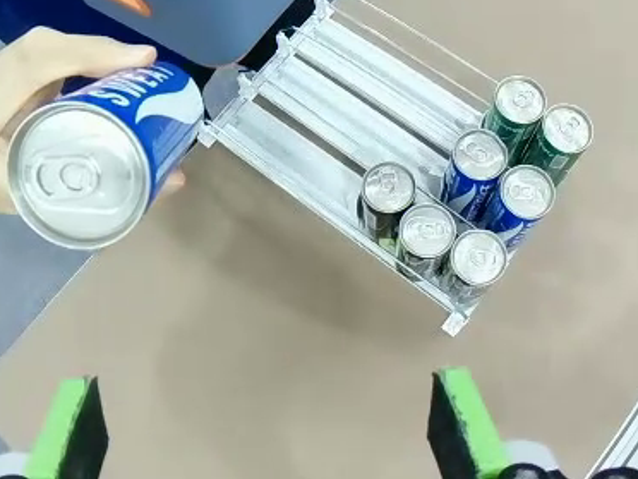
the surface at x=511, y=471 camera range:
115 mm.
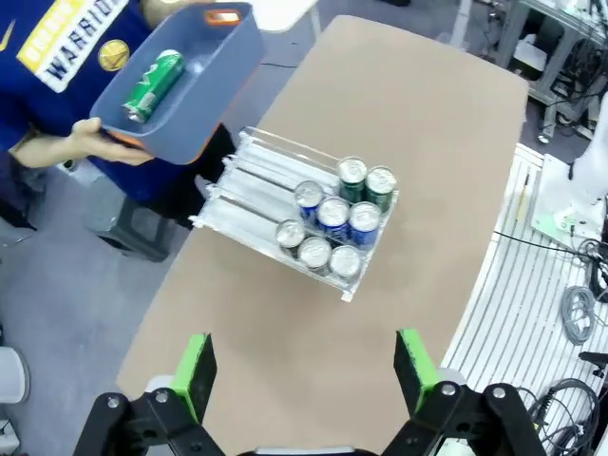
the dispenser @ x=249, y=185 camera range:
751 mm.
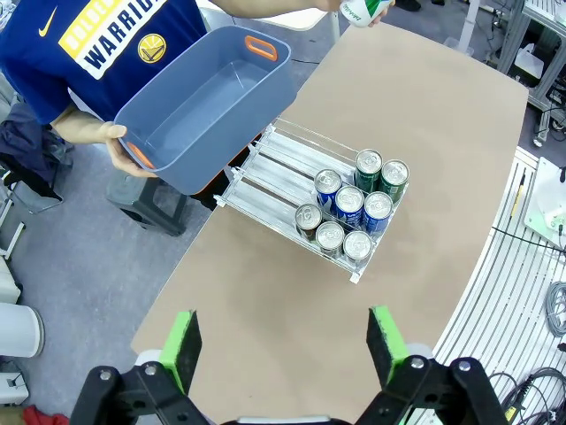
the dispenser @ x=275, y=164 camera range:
765 mm.
